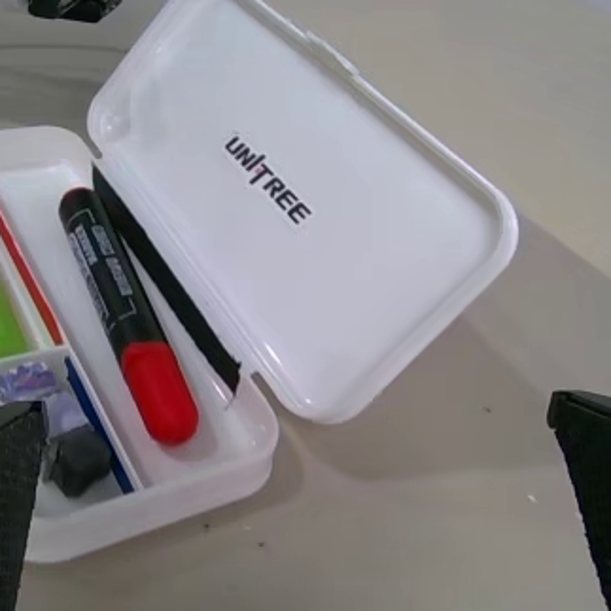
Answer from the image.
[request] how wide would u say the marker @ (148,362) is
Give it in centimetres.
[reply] 1.7 centimeters
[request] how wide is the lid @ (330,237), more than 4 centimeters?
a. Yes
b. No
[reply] a.
